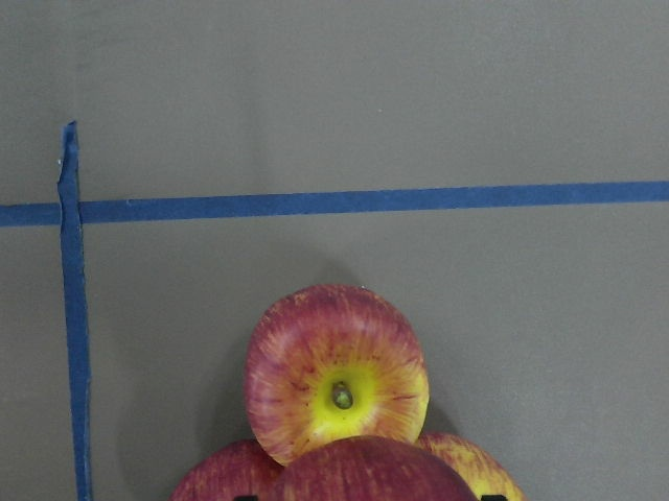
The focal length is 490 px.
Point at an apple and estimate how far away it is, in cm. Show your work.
Position in the image: (336, 371)
Edges: (243, 384), (423, 354)
Size in the image = √((423 − 243)² + (384 − 354)²) = 182 px
Real size ≈ 6.1 cm
Depth = focal length × real size ÷ size in the image = 490 × 6.1 ÷ 182 = 16.4 cm
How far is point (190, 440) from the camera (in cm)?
21.4
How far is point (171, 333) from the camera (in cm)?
21.3
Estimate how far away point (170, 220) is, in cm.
21.2
